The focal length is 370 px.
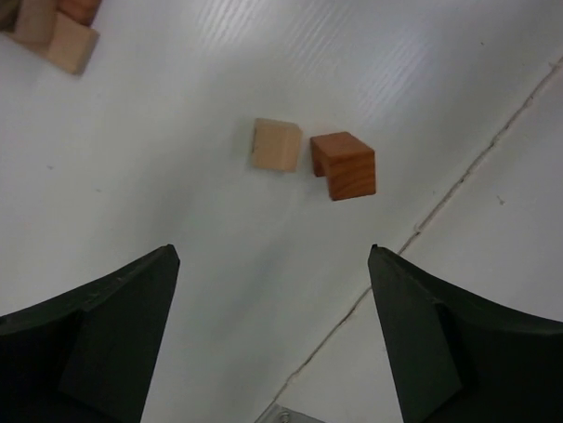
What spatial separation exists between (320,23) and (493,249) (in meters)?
0.246

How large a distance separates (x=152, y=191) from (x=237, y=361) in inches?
7.24

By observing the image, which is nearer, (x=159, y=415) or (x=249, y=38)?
(x=249, y=38)

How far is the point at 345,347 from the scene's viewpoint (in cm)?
35.3

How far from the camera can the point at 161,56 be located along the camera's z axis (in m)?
0.239

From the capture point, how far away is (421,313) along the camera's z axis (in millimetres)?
93

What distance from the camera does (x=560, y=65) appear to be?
269 millimetres

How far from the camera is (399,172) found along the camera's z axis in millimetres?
291

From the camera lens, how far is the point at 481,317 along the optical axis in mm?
72

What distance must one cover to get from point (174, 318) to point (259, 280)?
0.274ft

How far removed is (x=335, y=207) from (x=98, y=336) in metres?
0.228

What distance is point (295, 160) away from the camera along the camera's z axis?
0.247 metres

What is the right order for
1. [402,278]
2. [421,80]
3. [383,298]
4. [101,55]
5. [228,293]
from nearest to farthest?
[402,278] → [383,298] → [101,55] → [421,80] → [228,293]

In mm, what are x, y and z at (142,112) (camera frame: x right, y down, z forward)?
(-96, -68, 252)

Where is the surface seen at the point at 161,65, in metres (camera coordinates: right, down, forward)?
(-0.080, -0.097, 0.241)

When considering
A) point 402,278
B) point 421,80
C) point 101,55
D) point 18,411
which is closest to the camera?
point 18,411

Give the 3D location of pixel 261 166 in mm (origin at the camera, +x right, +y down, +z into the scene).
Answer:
(-13, -30, 247)

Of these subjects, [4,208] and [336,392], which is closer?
[4,208]

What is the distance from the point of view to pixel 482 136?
28.7 cm

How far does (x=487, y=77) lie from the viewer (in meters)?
0.268

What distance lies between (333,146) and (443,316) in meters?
0.173

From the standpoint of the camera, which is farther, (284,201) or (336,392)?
(336,392)

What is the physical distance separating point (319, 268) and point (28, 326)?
0.263 meters
